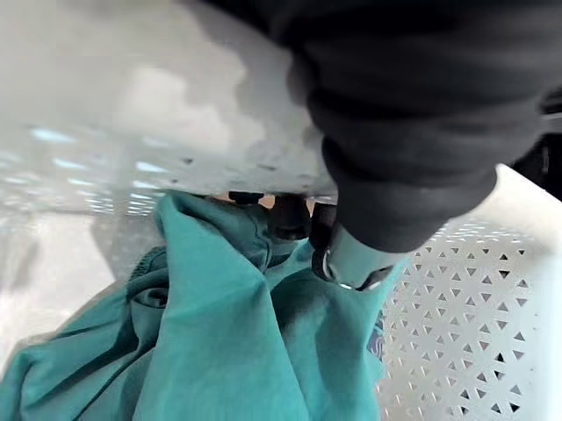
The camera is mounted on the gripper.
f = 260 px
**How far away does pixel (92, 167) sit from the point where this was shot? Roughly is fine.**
Somewhere near 9 centimetres.

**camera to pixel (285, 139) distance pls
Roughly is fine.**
About 7 centimetres from the camera.

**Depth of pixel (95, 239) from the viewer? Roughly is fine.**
Somewhere near 18 centimetres.

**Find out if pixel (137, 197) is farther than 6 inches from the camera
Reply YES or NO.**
NO

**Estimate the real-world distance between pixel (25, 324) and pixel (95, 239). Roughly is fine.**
Roughly 6 centimetres.

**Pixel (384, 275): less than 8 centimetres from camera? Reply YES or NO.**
NO

